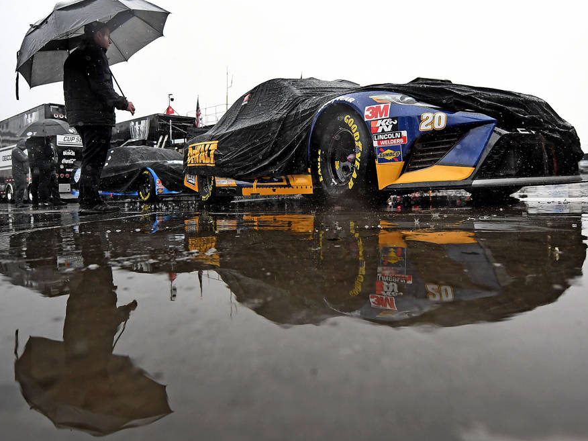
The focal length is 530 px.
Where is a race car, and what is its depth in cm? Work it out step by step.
Position in the image: (381, 141)
Endpoints: (186, 146), (576, 137)
Span in the image = √((576 − 186)² + (146 − 137)²) = 390 px
True span ≈ 323.6 cm
Depth = focal length × true span ÷ span in the image = 530 × 323.6 ÷ 390 = 439.8 cm
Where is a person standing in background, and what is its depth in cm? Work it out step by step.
Position in the image: (92, 110)
Endpoints: (90, 23), (93, 213)
Span in the image = √((93 − 90)² + (213 − 23)²) = 190 px
True span ≈ 175.2 cm
Depth = focal length × true span ÷ span in the image = 530 × 175.2 ÷ 190 = 488.7 cm
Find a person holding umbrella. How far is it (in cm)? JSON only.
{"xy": [89, 68], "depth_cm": 480.8}
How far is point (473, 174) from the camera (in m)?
3.865
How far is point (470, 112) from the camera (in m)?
3.962
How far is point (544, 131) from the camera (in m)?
4.168
